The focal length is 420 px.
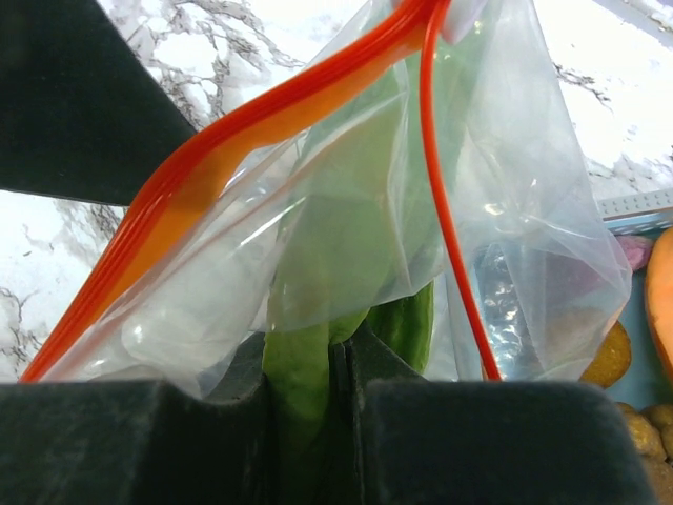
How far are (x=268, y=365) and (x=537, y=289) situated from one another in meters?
0.23

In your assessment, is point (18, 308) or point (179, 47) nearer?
point (18, 308)

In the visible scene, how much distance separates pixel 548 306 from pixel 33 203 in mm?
395

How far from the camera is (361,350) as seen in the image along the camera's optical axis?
0.09 metres

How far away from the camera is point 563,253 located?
0.26 meters

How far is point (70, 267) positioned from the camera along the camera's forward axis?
12.72 inches

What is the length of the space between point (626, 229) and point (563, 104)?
0.387 ft

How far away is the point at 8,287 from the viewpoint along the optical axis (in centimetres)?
32.1

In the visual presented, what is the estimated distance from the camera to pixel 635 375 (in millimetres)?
299

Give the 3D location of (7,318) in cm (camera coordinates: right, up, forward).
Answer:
(-25.6, -4.9, 31.7)

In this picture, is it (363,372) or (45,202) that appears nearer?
(363,372)

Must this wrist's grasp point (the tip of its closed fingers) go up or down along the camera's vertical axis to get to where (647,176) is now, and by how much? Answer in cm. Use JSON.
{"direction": "up", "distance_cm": 8.1}

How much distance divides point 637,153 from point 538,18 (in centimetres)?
14.2

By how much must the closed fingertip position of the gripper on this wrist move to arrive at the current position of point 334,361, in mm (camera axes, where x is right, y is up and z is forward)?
(6, -6, -57)

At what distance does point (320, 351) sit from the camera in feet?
0.31

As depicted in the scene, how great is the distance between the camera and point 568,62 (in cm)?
34.8

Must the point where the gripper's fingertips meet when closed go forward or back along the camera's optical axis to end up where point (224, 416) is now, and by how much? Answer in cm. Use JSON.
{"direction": "back", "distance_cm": 10.7}

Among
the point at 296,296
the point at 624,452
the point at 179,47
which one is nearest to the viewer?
the point at 624,452

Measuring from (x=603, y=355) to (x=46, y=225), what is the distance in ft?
1.37

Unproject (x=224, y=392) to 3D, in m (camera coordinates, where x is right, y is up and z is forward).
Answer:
(-0.019, -0.023, 0.069)

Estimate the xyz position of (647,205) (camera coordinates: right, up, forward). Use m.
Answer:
(0.182, 0.029, 0.241)

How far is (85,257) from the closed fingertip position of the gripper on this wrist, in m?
0.26

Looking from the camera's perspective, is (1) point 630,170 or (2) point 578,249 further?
(1) point 630,170

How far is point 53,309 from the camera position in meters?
0.32

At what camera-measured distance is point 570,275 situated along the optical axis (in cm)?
26.2

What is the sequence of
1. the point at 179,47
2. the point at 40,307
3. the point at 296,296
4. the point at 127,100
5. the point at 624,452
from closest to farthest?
the point at 624,452, the point at 127,100, the point at 296,296, the point at 40,307, the point at 179,47

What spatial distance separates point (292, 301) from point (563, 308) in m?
0.22
